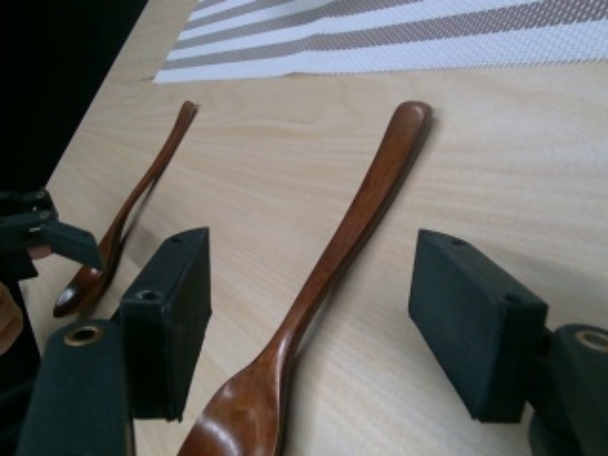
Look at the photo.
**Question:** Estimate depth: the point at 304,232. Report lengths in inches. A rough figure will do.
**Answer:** ~7 in

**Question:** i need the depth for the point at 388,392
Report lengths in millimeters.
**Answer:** ~132 mm

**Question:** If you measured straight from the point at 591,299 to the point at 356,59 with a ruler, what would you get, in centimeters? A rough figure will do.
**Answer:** ~15 cm

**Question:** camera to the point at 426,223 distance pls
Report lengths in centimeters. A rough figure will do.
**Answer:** ~15 cm

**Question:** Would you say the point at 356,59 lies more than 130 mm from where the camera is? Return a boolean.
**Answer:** true

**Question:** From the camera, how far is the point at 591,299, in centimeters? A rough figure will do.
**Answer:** ~11 cm

